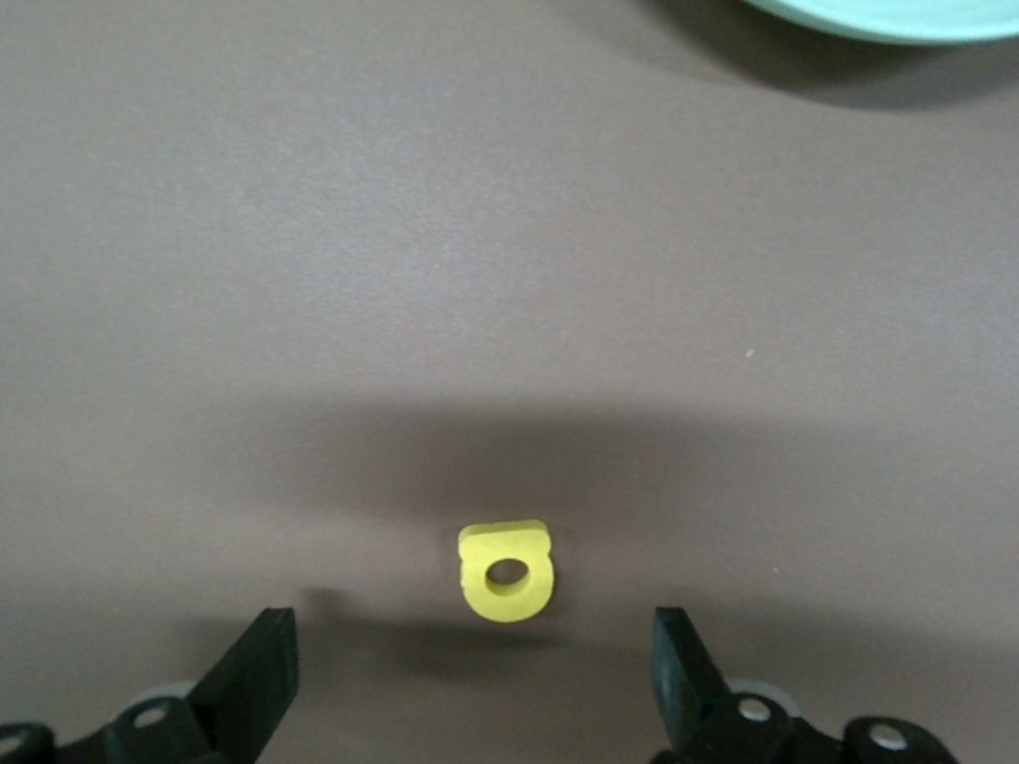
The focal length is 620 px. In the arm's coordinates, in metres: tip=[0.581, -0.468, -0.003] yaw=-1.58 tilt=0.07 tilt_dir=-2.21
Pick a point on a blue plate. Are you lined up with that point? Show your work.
Blue plate: pixel (964, 27)
Spot straight below the gripper: (475, 616)
Offset right in the picture ~ 0.112 m
Offset up in the picture ~ 0.141 m
Picture right, in the arm's axes = (cos(yaw), sin(yaw)) = (cos(-1.58), sin(-1.58)) = (-0.009, -1.000)
Picture up, in the arm's axes = (-sin(yaw), cos(yaw)) = (1.000, -0.009)
Move = offset right * picture right + offset up * picture up = 0.112 * (-0.009, -1.000) + 0.141 * (1.000, -0.009) = (0.140, -0.113) m
Goal = tip + move = (0.581, -0.468) + (0.140, -0.113) = (0.721, -0.581) m
Length of the move = sqrt(0.140**2 + (-0.113)**2) = 0.180 m
Lined up (within 0.02 m)? 0.180 >= 0.02, so no
